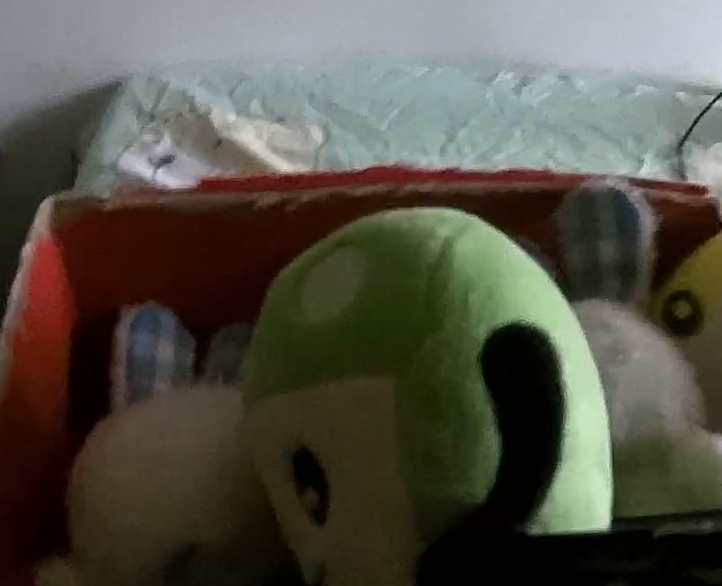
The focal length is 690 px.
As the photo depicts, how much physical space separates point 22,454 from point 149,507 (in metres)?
0.036

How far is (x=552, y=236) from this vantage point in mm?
225

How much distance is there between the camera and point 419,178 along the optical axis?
21.5 cm

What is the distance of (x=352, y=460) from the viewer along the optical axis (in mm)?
112

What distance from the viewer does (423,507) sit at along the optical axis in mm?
107

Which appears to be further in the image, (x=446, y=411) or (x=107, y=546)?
(x=107, y=546)

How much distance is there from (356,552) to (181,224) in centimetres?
13.0

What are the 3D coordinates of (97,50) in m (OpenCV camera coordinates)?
(-0.237, -0.219, 0.546)

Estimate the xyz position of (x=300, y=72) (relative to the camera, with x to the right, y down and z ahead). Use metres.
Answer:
(-0.057, -0.193, 0.575)

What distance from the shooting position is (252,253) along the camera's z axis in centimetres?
21.8

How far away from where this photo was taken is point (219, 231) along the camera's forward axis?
0.210 m

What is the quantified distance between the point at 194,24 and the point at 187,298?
415 millimetres

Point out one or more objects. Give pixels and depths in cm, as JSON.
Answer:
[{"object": "red box", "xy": [6, 395], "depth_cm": 14.2}]

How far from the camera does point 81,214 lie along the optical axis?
19.6cm

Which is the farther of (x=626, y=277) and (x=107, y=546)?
(x=626, y=277)

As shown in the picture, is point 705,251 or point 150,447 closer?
point 150,447

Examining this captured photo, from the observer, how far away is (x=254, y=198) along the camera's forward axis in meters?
0.206

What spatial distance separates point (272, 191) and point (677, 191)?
144 millimetres
